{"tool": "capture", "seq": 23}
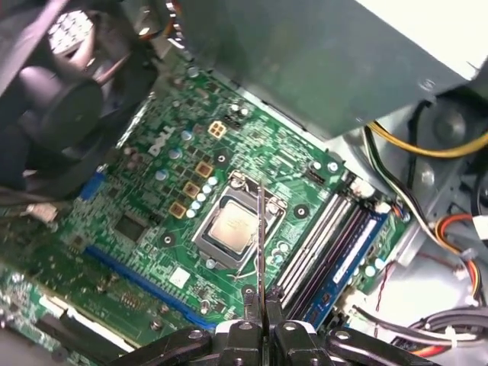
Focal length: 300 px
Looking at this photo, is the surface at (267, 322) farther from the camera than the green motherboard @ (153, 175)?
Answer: No
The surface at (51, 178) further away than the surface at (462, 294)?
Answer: No
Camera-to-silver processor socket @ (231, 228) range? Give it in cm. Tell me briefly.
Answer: It's 23.0 centimetres away.
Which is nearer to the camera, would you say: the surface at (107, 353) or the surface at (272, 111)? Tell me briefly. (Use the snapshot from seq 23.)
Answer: The surface at (107, 353).
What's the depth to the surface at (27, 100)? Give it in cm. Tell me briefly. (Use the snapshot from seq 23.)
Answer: I'd estimate 11.4 centimetres.
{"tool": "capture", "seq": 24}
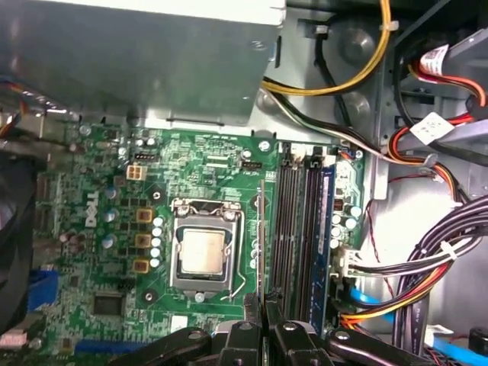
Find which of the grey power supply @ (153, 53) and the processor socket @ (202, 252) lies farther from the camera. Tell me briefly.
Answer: I think the processor socket.
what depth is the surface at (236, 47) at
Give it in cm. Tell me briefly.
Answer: 10.1 centimetres or so.
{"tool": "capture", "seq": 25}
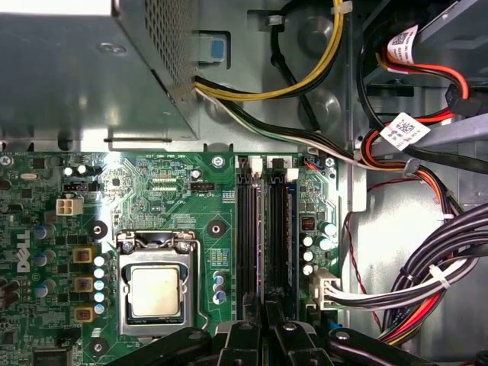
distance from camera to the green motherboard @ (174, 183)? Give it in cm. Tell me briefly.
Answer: It's roughly 19.4 centimetres from the lens.
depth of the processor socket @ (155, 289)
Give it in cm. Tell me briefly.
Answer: It's about 18.7 centimetres away.
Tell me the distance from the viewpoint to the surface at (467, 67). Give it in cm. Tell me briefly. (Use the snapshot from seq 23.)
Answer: I'd say 9.9 centimetres.
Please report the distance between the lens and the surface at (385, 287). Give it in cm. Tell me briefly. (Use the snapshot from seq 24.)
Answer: Around 24.1 centimetres.
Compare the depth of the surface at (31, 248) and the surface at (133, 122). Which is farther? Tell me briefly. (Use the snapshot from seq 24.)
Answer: The surface at (133, 122) is further away.
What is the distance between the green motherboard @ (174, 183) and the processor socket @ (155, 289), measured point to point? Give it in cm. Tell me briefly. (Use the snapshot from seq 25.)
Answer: Straight line: 6.8 centimetres.
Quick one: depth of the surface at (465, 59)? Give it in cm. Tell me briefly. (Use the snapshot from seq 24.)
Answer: Maybe 17.5 centimetres.
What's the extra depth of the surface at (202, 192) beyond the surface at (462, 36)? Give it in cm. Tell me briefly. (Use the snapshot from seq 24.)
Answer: The surface at (202, 192) is 5.9 centimetres farther back.
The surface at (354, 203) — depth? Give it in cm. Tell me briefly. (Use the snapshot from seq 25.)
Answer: Looks like 20.5 centimetres.
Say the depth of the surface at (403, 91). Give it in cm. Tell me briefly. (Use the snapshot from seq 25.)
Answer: I'd say 20.6 centimetres.
